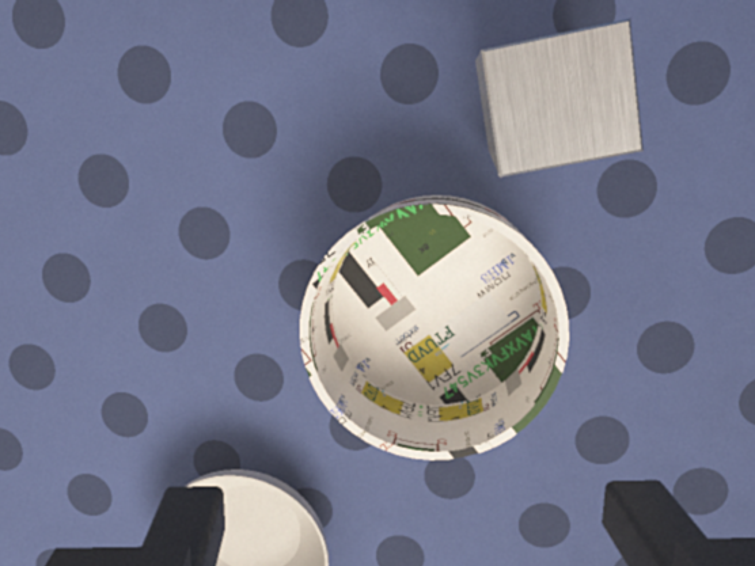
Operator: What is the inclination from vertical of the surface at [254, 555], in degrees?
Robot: 90
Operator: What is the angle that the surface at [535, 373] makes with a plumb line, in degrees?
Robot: 4
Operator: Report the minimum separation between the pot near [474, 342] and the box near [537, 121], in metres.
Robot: 0.02
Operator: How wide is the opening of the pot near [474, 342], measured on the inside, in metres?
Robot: 0.10
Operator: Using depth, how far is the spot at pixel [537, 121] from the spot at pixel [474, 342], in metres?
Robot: 0.15
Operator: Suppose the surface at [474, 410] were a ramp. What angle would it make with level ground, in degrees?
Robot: 86
